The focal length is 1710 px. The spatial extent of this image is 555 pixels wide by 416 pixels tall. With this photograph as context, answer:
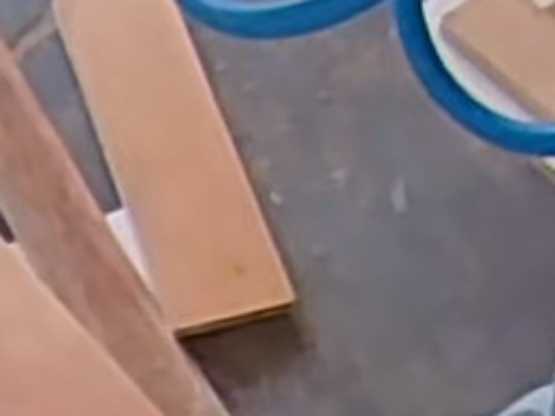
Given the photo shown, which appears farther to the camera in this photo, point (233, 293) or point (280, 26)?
point (233, 293)

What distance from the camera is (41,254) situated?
1533 millimetres

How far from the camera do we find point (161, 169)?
1594mm

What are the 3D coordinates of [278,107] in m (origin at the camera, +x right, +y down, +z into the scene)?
(0.001, -0.096, 1.628)

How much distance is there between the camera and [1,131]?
1.592m

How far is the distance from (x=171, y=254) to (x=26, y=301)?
139mm

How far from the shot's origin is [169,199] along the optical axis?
157.9cm

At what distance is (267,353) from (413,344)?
0.456 feet

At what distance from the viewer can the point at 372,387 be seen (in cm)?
154.7

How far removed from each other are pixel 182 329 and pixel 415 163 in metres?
0.280

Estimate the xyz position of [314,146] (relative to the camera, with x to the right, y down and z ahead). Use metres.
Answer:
(0.035, -0.059, 1.616)

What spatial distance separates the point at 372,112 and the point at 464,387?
0.276m

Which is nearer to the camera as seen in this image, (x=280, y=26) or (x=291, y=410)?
(x=280, y=26)

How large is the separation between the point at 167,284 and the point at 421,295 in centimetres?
23.7

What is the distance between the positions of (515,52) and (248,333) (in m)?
0.345

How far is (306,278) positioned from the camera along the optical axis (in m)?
1.568

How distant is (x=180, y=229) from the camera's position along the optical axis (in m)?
1.567

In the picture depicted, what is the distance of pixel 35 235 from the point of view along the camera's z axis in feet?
5.046

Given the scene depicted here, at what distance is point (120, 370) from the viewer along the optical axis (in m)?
1.480

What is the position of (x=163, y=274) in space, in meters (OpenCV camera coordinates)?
(-0.103, 0.060, 1.542)
